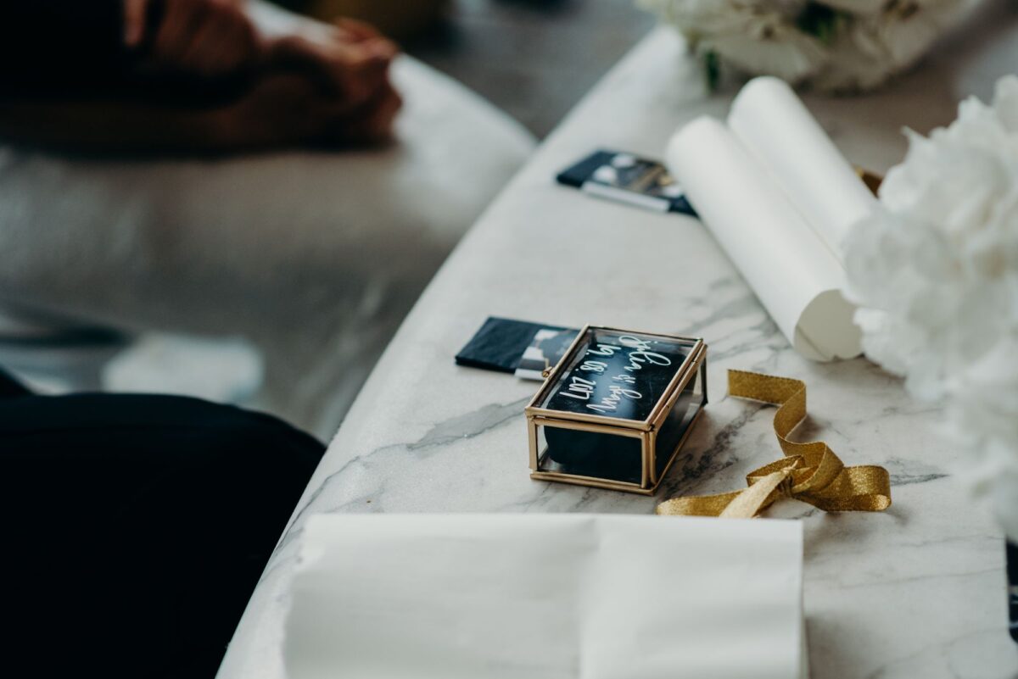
More than 4 centimetres wide: is that true of the glass ring box located at (617, 409)?
Answer: yes
I need to know which is nearer the camera, the black card on table located at (516, 347) or the gold glitter ribbon located at (792, 468).
Answer: the gold glitter ribbon
